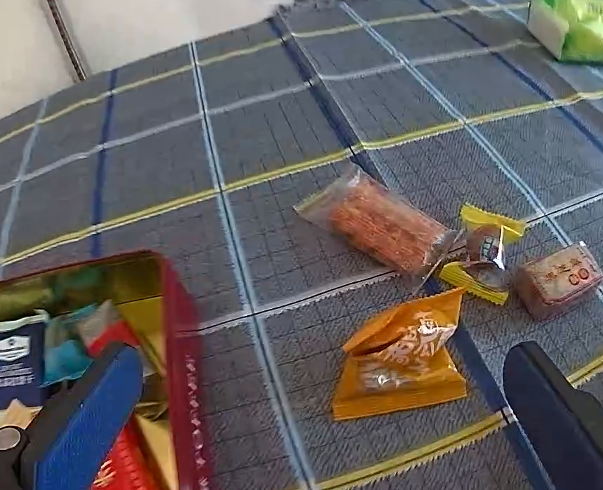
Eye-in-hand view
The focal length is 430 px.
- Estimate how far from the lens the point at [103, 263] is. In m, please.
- The point at [103, 263] sits about 0.231m away.
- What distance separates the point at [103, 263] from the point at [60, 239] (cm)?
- Close to 11.7cm.
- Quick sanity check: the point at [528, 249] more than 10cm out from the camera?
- Yes
